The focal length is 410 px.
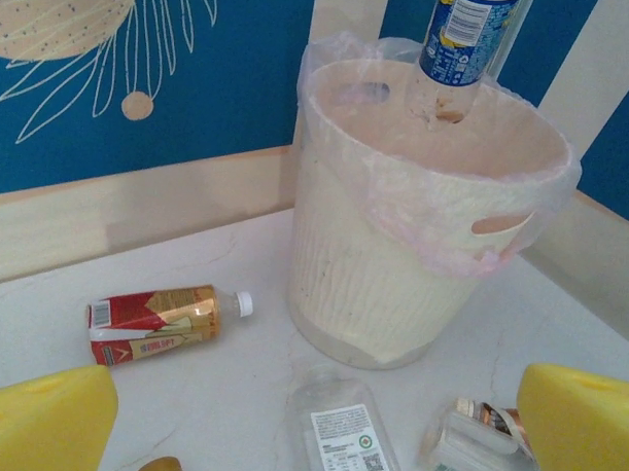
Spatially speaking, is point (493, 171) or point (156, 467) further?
point (493, 171)

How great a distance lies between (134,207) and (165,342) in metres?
0.208

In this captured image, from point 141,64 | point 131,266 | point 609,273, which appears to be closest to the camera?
point 141,64

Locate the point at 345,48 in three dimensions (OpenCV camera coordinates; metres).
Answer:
(0.035, -0.210, 0.453)

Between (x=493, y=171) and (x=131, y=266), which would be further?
(x=131, y=266)

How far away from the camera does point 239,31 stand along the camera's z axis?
48.1cm

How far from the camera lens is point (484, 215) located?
0.319 metres

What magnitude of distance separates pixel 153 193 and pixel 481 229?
1.404 feet

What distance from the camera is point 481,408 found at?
0.454 m

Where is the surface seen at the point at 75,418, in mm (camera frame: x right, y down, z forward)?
(-47, 36, 78)

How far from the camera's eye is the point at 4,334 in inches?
18.00

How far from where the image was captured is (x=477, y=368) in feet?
1.754

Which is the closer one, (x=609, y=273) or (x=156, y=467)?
(x=156, y=467)

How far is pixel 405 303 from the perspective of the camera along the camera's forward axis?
408 millimetres

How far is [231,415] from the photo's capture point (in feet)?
1.426

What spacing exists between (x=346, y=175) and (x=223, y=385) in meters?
0.286

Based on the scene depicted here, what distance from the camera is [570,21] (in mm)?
641

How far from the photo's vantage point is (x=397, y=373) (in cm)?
50.8

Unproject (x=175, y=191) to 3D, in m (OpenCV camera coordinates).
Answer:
(-0.199, -0.063, 0.578)

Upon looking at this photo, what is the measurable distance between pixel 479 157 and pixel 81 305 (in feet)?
1.745

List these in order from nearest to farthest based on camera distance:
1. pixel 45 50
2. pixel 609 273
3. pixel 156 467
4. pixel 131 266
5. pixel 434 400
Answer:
pixel 156 467 → pixel 45 50 → pixel 434 400 → pixel 131 266 → pixel 609 273

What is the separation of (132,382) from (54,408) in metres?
0.423

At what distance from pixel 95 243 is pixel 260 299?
24.4 centimetres
